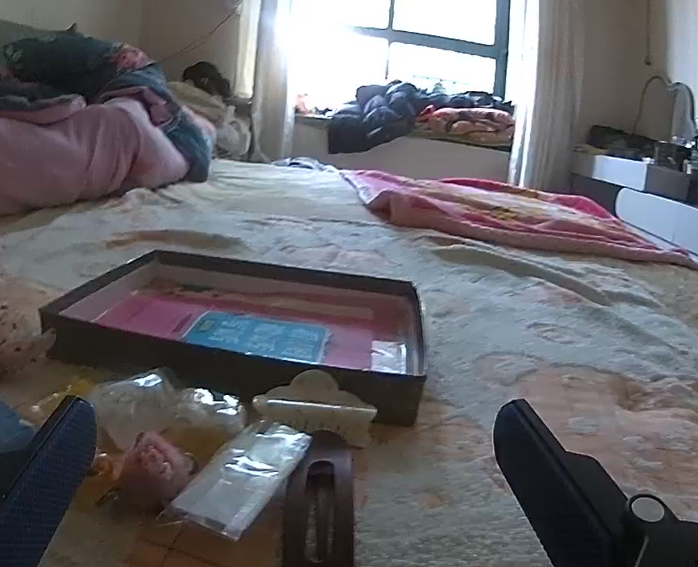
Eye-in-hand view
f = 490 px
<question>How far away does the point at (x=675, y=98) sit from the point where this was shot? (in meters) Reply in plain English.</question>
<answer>The point at (x=675, y=98) lies at roughly 2.317 meters from the camera.</answer>
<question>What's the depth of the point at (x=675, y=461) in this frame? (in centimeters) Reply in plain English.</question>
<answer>From the lens, the point at (x=675, y=461) is about 29.5 centimeters away.</answer>
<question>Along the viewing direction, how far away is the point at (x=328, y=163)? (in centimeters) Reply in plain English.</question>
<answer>From the viewpoint of this photo, the point at (x=328, y=163) is 300.3 centimeters away.</answer>
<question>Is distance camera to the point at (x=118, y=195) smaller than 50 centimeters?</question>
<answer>No</answer>
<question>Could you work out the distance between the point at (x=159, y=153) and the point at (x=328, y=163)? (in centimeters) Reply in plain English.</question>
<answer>The actual distance between the point at (x=159, y=153) and the point at (x=328, y=163) is close to 196.9 centimeters.</answer>
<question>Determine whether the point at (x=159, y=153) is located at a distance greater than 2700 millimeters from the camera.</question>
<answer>No</answer>
